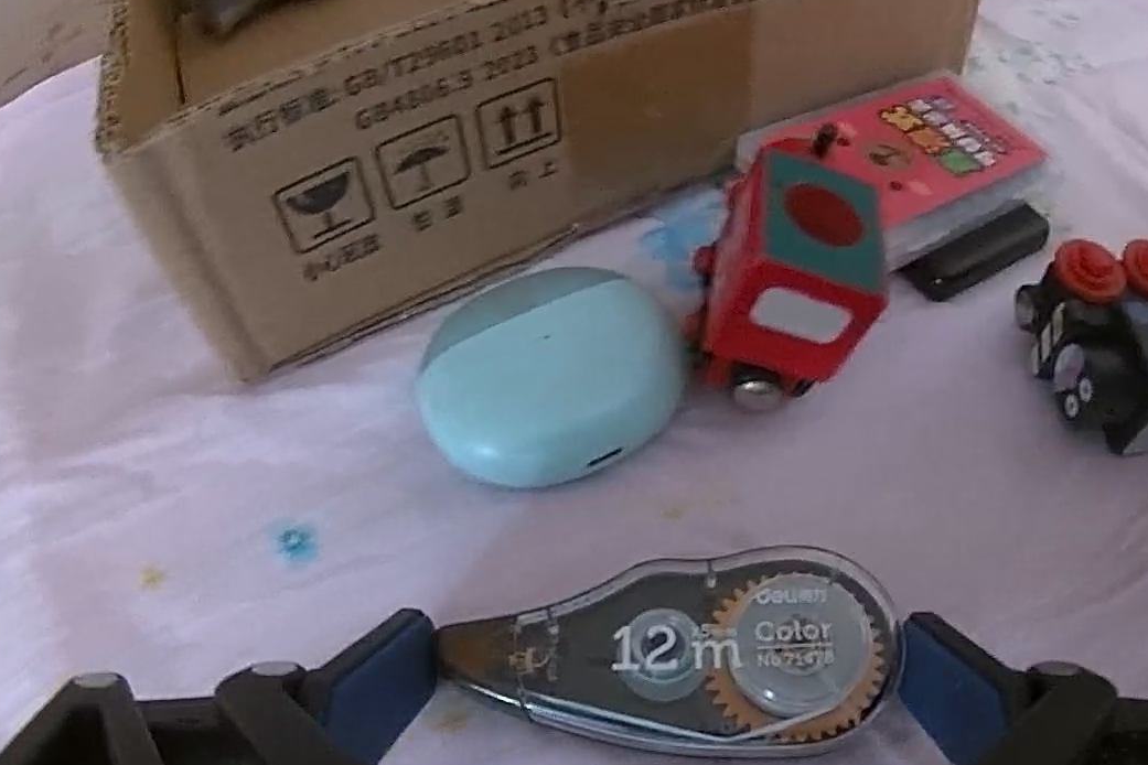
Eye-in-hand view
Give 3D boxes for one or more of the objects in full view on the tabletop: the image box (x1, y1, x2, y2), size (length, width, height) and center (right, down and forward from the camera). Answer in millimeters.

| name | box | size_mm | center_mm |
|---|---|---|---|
| red toy train car | [687, 126, 887, 409] | [44, 35, 50] | [43, -20, 169] |

